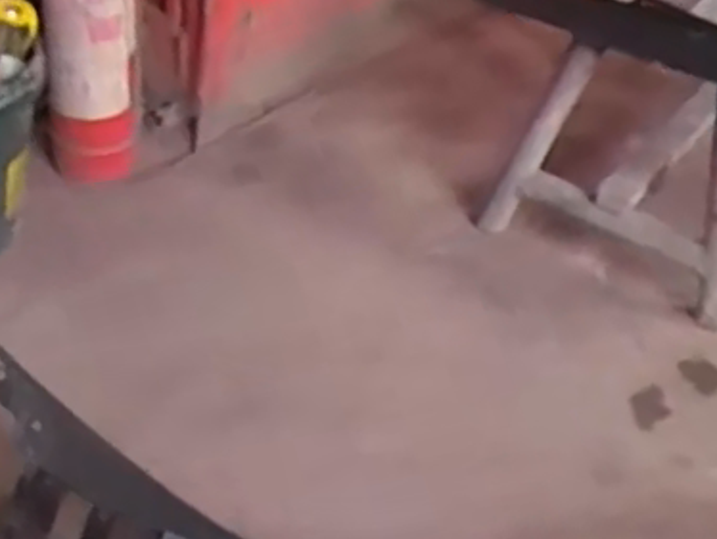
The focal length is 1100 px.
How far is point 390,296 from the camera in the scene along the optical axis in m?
1.63

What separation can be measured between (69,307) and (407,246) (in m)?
0.53

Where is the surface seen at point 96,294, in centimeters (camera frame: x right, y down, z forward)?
(-35.5, 3.4, 148.4)

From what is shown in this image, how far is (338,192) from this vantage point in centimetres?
173.2

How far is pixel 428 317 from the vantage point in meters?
1.61

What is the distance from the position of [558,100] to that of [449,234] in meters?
0.26

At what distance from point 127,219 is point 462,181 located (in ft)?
1.77

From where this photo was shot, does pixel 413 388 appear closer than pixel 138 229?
Yes

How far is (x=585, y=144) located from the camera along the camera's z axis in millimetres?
1979

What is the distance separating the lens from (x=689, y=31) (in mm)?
1517

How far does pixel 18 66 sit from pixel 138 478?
1.958 feet

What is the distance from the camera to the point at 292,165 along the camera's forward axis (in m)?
1.78

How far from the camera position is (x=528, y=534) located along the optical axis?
128.0 centimetres

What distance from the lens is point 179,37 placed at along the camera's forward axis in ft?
5.98

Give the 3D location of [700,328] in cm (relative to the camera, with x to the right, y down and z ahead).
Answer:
(48.2, 8.3, 161.0)

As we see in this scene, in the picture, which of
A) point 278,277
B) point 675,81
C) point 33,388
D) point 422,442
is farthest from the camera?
point 675,81

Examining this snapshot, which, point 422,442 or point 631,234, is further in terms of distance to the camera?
point 631,234

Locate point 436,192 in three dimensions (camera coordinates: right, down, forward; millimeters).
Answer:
(124, -123, 1784)

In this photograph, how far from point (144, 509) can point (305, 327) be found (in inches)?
17.95

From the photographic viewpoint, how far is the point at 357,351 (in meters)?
1.51

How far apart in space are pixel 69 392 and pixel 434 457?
45.0 centimetres

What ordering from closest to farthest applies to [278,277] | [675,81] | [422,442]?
[422,442], [278,277], [675,81]

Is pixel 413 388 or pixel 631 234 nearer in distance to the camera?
pixel 413 388
